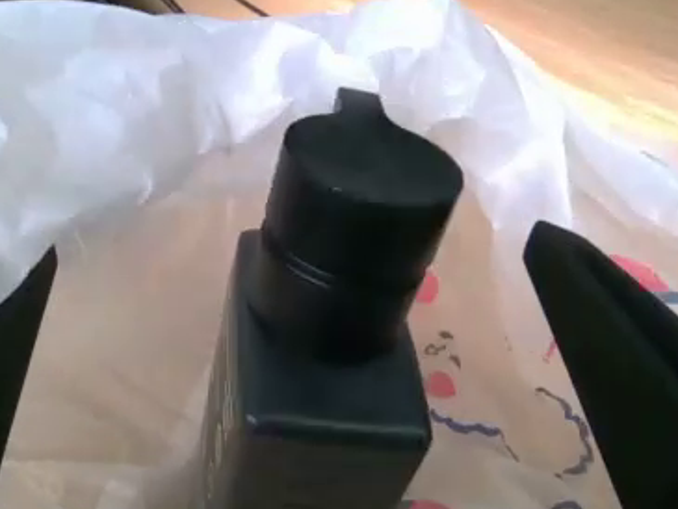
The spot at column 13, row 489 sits 0.170 m from the camera.
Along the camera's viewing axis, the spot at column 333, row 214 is 0.093 m out.
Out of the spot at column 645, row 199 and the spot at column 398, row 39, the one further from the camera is the spot at column 645, row 199.
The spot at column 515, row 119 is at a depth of 0.199 m.
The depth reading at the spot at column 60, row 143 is 0.096 m.
